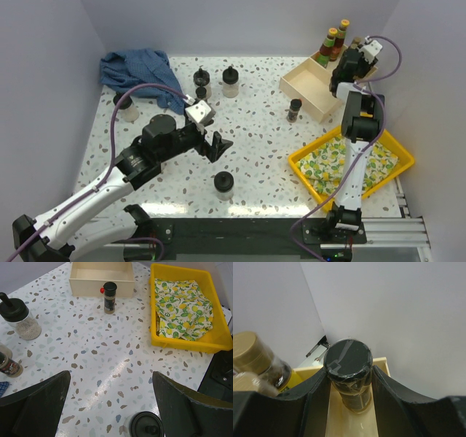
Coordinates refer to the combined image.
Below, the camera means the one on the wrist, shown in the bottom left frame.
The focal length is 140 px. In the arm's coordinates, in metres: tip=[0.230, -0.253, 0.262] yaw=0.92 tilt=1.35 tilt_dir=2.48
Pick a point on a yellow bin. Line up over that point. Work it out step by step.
Yellow bin: pixel (189, 343)
Spot straight below the gripper: (109, 407)
Error right in the image ≈ 0.223 m
Error up in the image ≈ 0.164 m
Image right, in the arm's axes = (cos(yaw), sin(yaw)) = (cos(0.92), sin(0.92)) = (0.606, 0.796)
Image up, in the arm's axes = (-sin(yaw), cos(yaw)) = (-0.796, 0.606)
Move = error right × image right + error up × image up = 0.223 × (0.606, 0.796) + 0.164 × (-0.796, 0.606) = (0.005, 0.277) m
New position = tip + move = (0.230, -0.253) + (0.005, 0.277) = (0.235, 0.024) m
Distance to move = √(0.005² + 0.277²) = 0.277 m
Lined up to begin with (within 0.02 m)? 0.277 ≥ 0.02, so no
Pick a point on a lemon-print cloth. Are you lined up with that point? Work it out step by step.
Lemon-print cloth: pixel (182, 305)
Spot straight below the gripper: (109, 407)
Error right in the image ≈ 0.241 m
Error up in the image ≈ 0.323 m
Image right, in the arm's axes = (cos(yaw), sin(yaw)) = (cos(0.92), sin(0.92)) = (0.606, 0.796)
Image up, in the arm's axes = (-sin(yaw), cos(yaw)) = (-0.796, 0.606)
Move = error right × image right + error up × image up = 0.241 × (0.606, 0.796) + 0.323 × (-0.796, 0.606) = (-0.111, 0.388) m
New position = tip + move = (0.230, -0.253) + (-0.111, 0.388) = (0.119, 0.135) m
Distance to move = √((-0.111)² + 0.388²) = 0.404 m
Lined up (within 0.02 m)? 0.404 ≥ 0.02, so no
